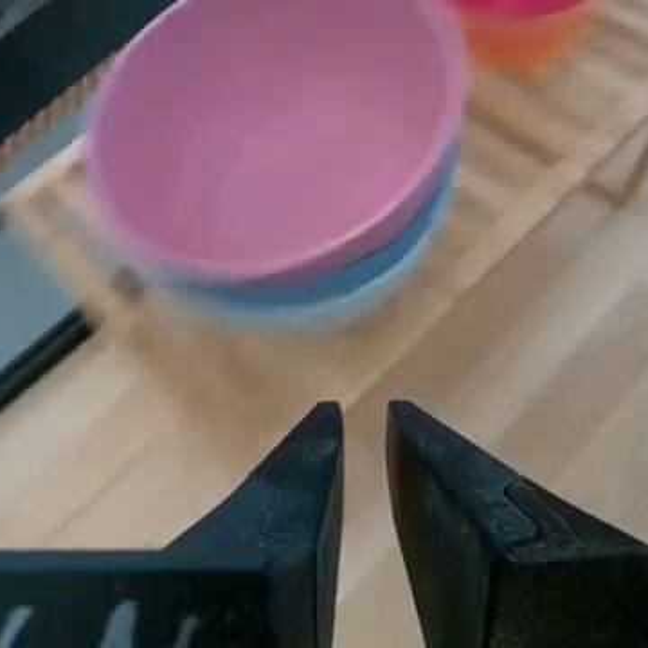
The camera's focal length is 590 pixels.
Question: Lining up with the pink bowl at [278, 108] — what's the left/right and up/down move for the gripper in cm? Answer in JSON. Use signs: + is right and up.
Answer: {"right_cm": -3.0, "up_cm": 5.9}

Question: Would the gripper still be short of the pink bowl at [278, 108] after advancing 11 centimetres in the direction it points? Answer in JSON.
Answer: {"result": true}

